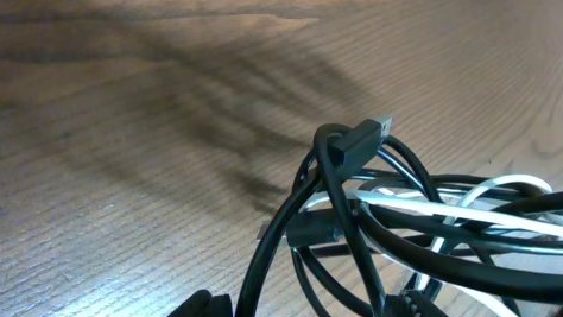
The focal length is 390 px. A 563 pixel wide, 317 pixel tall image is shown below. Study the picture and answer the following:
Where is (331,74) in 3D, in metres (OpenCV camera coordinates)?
(0.034, -0.056, 0.257)

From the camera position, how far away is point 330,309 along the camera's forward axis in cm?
24.2

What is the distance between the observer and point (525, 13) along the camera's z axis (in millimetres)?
415

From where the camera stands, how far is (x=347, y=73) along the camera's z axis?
0.867 ft

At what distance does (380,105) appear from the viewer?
279mm

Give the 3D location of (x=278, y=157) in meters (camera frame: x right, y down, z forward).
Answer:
(-0.001, 0.000, 0.230)

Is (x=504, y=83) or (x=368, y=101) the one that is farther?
(x=504, y=83)

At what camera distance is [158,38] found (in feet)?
0.65

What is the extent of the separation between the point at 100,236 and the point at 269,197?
0.291 ft

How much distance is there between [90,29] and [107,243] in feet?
0.32

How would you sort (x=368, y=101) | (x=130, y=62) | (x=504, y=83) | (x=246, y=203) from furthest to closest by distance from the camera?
(x=504, y=83), (x=368, y=101), (x=246, y=203), (x=130, y=62)

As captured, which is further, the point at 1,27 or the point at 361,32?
the point at 361,32

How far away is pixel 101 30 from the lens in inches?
7.26

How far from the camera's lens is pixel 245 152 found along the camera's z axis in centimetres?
21.8

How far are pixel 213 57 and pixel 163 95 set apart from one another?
3.6 centimetres

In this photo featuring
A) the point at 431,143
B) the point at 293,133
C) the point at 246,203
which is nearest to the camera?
the point at 246,203

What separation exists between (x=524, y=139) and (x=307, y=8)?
29.2cm

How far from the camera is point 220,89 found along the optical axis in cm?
21.4

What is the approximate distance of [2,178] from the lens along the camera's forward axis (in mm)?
161

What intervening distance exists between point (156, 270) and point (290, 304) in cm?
8.3

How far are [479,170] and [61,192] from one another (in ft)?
1.07

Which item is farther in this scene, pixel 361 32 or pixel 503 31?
pixel 503 31

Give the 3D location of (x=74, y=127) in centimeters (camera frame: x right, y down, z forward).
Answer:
(-9.0, -1.3, 17.5)
